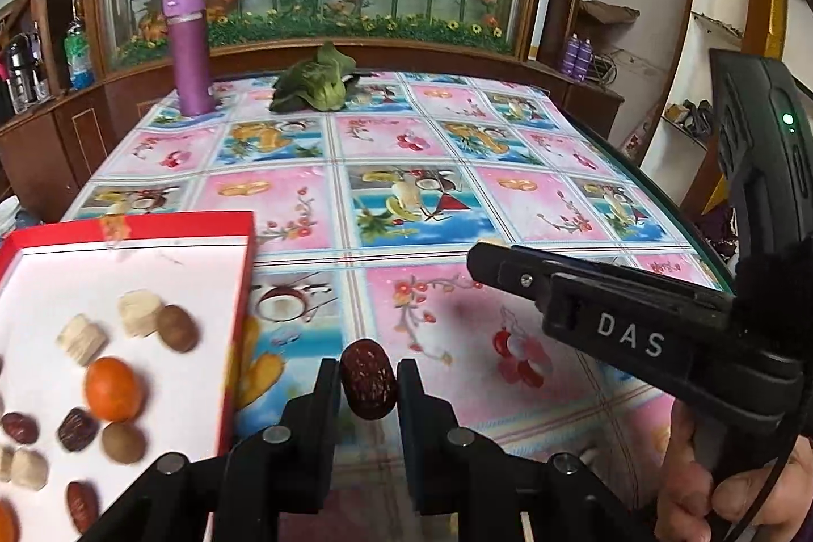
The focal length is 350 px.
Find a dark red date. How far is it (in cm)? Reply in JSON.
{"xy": [367, 387], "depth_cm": 11.4}
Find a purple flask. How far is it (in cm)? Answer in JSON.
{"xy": [189, 53], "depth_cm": 38.9}
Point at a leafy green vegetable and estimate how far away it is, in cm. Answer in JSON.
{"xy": [315, 84], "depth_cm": 42.6}
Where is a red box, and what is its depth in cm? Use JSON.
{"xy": [238, 306], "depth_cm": 18.2}
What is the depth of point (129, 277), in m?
0.215
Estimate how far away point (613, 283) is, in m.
0.087
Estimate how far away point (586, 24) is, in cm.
109.6
